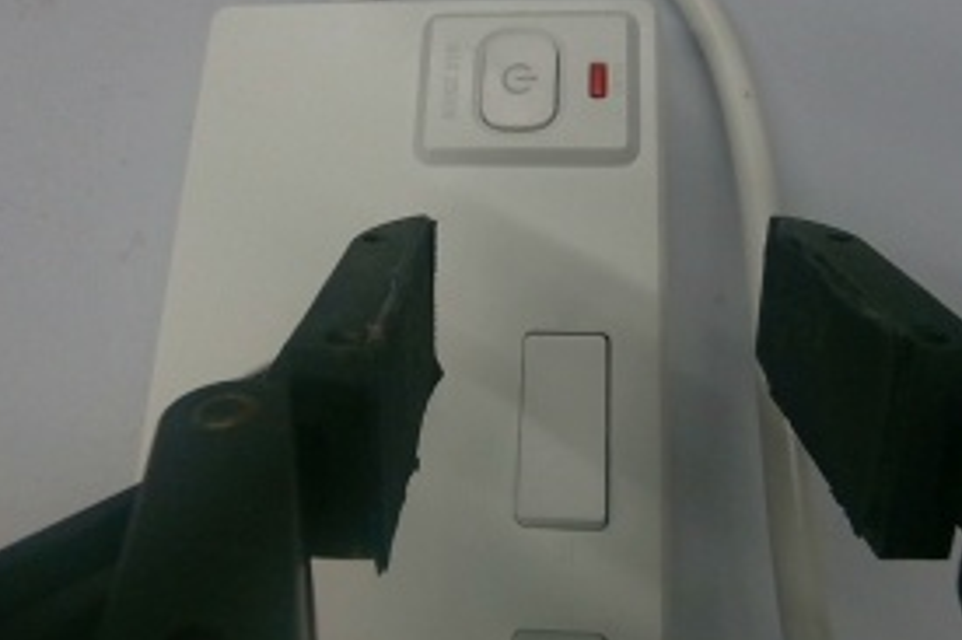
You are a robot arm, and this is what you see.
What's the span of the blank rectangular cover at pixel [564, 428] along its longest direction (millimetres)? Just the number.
29
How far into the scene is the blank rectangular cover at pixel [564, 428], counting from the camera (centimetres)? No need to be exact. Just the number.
12
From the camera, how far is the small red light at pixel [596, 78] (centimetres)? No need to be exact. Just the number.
13
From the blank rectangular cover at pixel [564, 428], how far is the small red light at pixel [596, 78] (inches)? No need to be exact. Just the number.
2
